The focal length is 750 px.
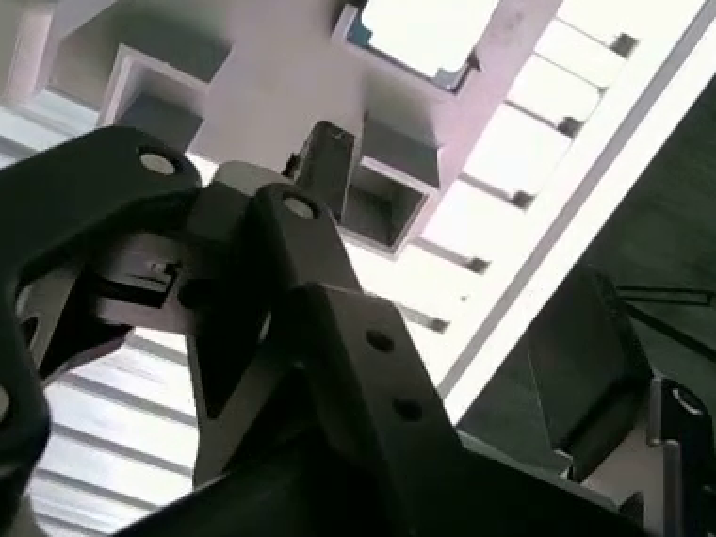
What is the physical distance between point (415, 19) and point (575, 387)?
0.184 m

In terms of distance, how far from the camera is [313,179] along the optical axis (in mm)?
130

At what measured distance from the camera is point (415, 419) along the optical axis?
82 millimetres

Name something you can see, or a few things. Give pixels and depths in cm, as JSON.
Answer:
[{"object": "cpu", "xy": [438, 0], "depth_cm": 27.2}]

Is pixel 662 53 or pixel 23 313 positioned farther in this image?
pixel 662 53

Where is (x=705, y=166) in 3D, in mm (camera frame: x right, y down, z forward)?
(581, -170, 1210)

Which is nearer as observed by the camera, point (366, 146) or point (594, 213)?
point (366, 146)

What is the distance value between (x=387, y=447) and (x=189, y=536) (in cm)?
2.0

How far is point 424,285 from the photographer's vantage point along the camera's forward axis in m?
0.367

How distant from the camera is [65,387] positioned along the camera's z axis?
41.0cm

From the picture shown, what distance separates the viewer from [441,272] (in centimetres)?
36.2

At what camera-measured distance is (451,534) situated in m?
0.069

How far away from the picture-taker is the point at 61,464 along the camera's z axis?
17.40 inches

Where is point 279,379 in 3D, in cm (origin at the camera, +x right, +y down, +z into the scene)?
(-1.0, 1.4, 9.4)

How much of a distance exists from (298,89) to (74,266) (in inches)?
9.04

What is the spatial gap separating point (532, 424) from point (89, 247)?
1.531m

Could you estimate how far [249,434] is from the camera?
9.9 cm

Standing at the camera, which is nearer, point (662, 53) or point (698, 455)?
point (698, 455)
